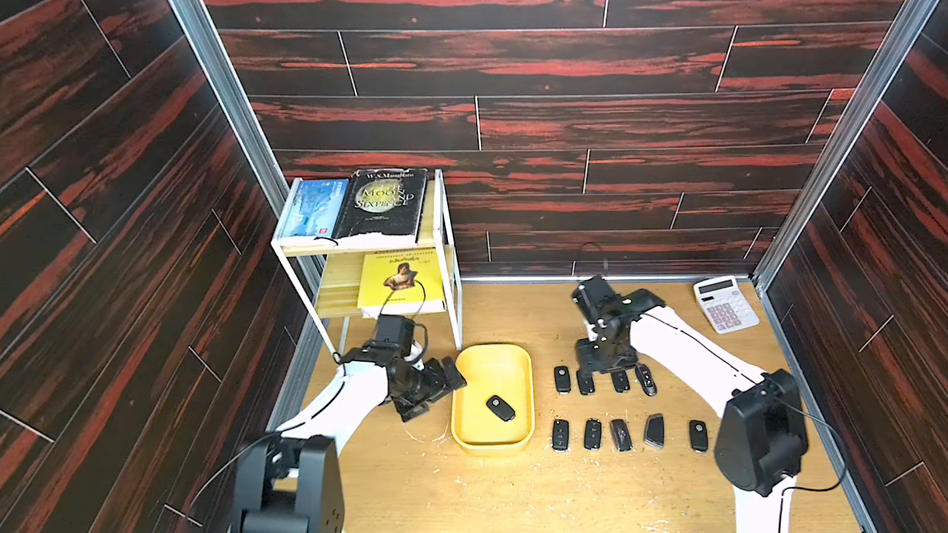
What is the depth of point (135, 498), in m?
0.664
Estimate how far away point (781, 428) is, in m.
0.539
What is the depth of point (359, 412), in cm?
58.2
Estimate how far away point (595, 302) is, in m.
0.744
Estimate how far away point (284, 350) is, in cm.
108.4
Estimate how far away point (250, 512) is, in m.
0.458
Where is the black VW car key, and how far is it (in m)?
(499, 406), 0.984 m
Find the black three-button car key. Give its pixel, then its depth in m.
(594, 428), 0.951 m
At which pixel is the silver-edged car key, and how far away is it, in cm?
(622, 439), 93.1 cm
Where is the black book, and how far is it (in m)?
(376, 201), 0.880 m
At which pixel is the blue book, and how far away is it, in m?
(316, 211), 0.870 m
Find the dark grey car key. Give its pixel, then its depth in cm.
(654, 424), 96.0 cm
